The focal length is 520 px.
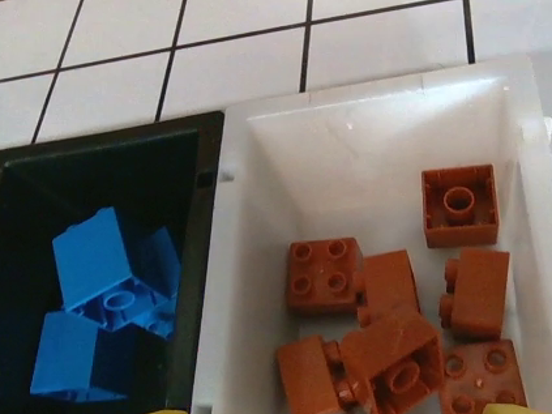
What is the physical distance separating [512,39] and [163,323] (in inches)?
9.49

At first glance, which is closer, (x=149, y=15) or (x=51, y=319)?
(x=51, y=319)

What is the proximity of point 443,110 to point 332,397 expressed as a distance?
11.8 cm

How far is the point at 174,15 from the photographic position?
398 mm

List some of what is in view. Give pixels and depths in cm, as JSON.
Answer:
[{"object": "black tray", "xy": [185, 318], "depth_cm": 18.0}]

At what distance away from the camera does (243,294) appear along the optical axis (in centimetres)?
18.8

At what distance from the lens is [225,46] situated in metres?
0.363

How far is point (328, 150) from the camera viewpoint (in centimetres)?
22.4

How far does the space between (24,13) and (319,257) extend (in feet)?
1.242

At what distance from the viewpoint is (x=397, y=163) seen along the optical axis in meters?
0.229

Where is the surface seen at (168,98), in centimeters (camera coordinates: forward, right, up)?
(35.6, -7.0, 7.1)

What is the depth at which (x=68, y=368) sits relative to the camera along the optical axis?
9.40 inches

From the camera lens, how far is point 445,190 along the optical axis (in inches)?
9.14

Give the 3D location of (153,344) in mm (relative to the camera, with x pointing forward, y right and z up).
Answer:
(263, -62, -70)

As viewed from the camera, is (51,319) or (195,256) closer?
(195,256)

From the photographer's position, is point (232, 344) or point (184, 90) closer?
point (232, 344)

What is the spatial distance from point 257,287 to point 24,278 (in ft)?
0.397

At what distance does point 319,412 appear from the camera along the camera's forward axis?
19.1 cm
